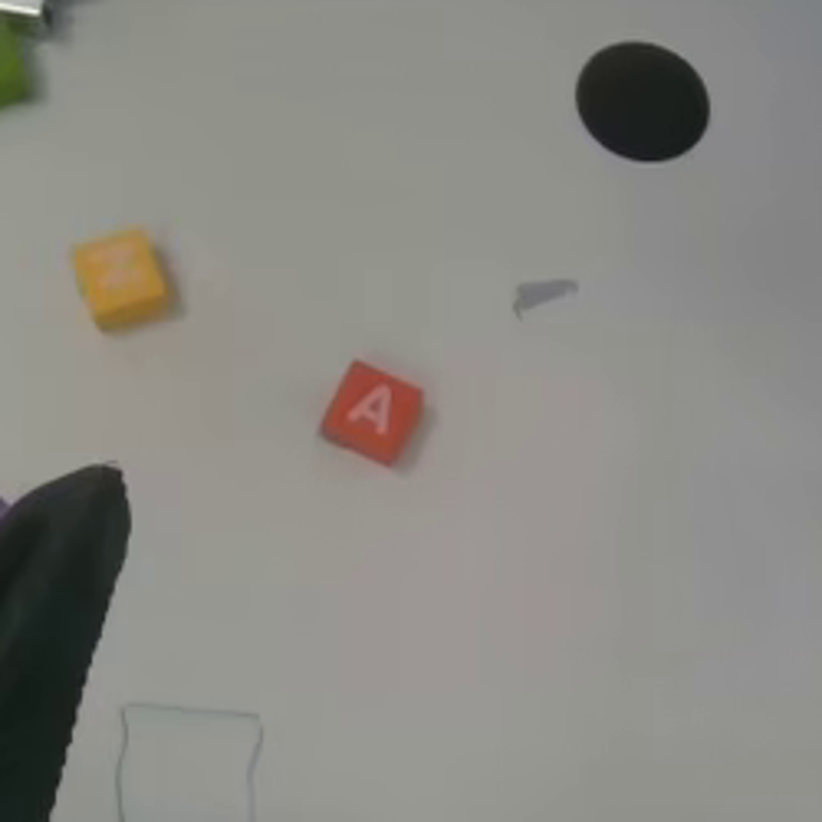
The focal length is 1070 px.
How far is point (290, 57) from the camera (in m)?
0.450
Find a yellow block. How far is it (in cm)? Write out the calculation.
Position in the image: (120, 271)
Edges: (108, 236), (137, 324)
Size in pixels = √((137 - 108)² + (324 - 236)²) = 93 px
True size ≈ 3.5 cm
Depth = focal length · true size / size in pixels = 1070 · 3.5 / 93 = 40.3 cm
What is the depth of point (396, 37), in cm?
45.7
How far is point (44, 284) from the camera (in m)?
0.417
